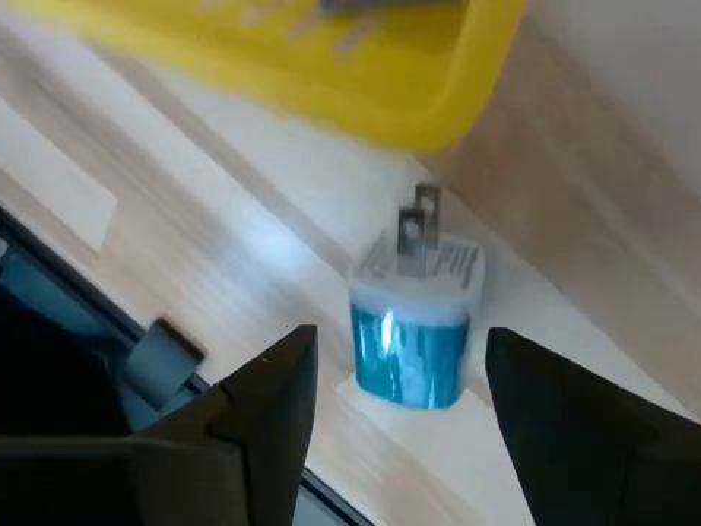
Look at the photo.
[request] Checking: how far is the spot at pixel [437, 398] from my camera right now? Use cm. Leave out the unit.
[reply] 10.7
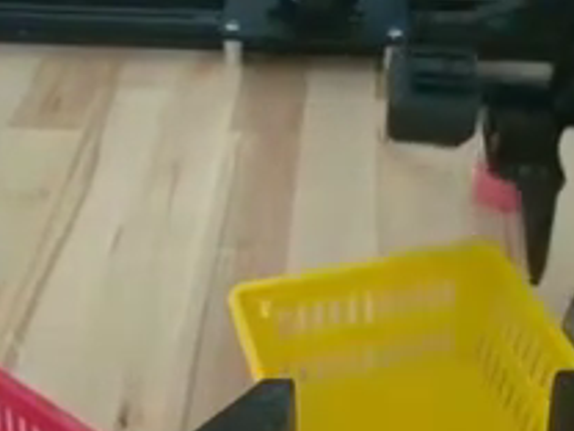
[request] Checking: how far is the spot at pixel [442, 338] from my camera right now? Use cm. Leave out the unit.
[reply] 37.4
